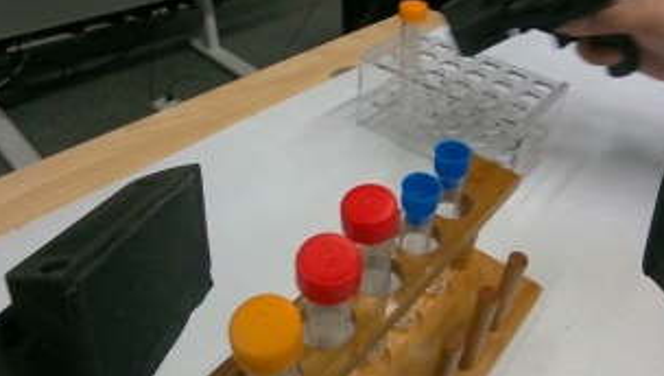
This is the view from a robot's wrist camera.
Q: Give me the depth of pixel [184, 130]. Use mm. Format: JSON
A: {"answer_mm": 472}
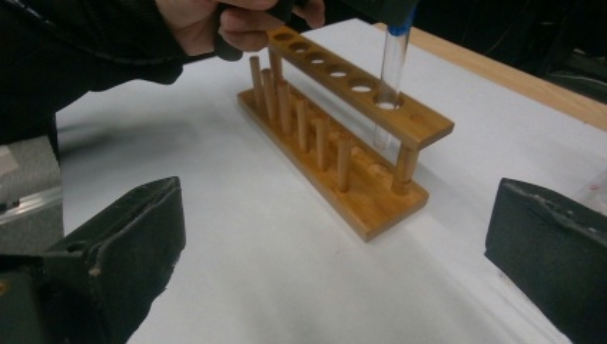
Q: Give me the depth of pixel [159, 254]. Use mm. Format: JSON
A: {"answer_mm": 76}
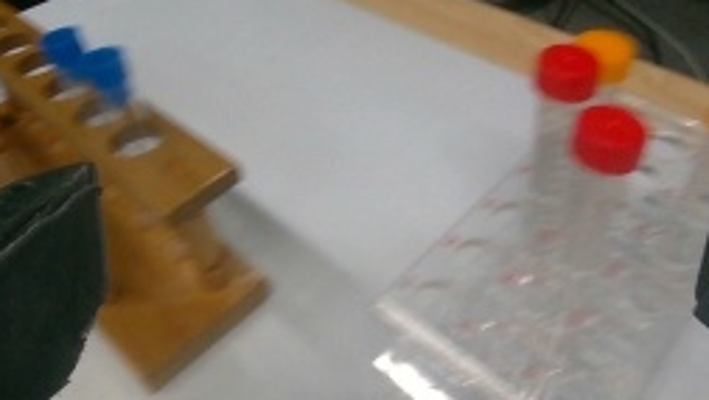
Q: Give me the depth of pixel [368, 398]. Use mm. Format: JSON
A: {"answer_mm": 258}
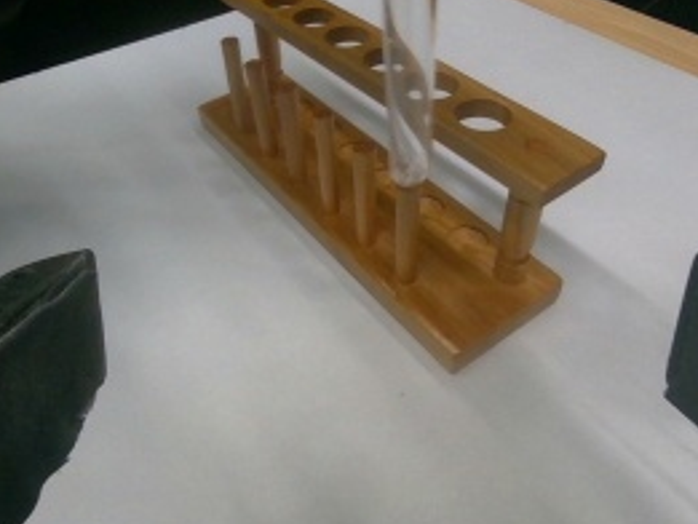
Q: Give me the depth of pixel [73, 292]. Use mm. Format: JSON
A: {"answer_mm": 78}
